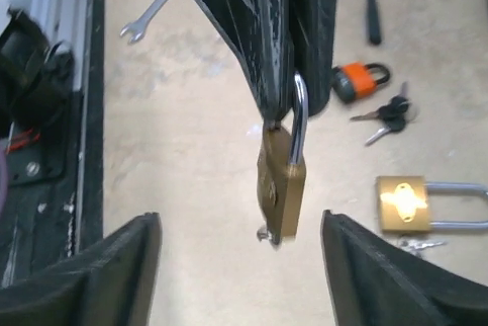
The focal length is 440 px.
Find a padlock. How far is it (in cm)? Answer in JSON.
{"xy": [402, 190], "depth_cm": 42.9}
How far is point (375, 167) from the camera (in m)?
0.464
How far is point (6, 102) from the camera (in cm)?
47.2
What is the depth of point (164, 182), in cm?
48.7
